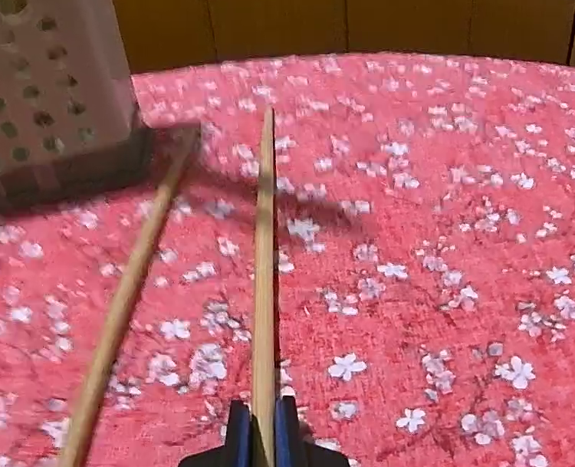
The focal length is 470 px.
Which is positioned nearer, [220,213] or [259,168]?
[220,213]

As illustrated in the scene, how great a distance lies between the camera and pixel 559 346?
0.456 feet

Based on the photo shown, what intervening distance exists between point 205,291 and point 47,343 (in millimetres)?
63

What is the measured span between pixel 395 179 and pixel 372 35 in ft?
4.088

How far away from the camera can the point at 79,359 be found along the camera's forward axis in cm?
14.8

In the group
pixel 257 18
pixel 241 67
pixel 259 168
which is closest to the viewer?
pixel 259 168

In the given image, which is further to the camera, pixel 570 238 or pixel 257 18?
pixel 257 18

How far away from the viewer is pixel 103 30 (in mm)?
183

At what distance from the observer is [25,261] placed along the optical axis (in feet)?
0.618

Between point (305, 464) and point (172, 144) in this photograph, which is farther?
point (172, 144)

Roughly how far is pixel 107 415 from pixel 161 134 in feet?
0.553

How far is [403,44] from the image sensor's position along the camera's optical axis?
1.333 m

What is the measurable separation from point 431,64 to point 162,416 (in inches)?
11.44

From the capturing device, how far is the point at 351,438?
123 millimetres

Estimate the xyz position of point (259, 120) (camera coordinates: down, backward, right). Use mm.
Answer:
(-63, -258, -15)

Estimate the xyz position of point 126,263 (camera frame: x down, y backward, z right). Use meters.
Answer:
(0.011, -0.182, -0.064)

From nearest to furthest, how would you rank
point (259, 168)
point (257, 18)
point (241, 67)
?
point (259, 168) → point (241, 67) → point (257, 18)

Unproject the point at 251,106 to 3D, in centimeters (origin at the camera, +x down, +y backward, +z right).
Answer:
(-7.4, -27.1, -2.0)

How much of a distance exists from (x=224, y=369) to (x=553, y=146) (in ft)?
0.695

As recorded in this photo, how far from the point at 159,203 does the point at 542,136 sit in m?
0.209

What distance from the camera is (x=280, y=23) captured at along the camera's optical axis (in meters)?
1.257

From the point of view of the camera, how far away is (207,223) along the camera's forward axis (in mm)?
196

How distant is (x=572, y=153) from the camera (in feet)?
0.748
